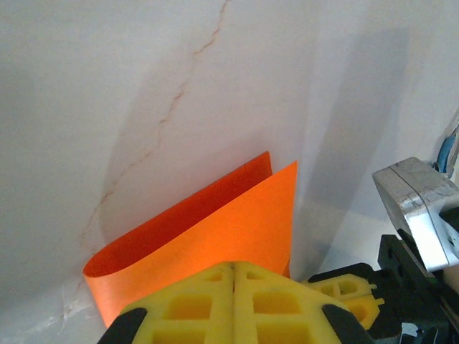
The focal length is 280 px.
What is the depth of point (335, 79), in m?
0.173
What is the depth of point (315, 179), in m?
0.178
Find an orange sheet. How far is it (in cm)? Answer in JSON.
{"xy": [238, 218], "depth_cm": 13.5}
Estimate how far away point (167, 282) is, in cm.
11.4
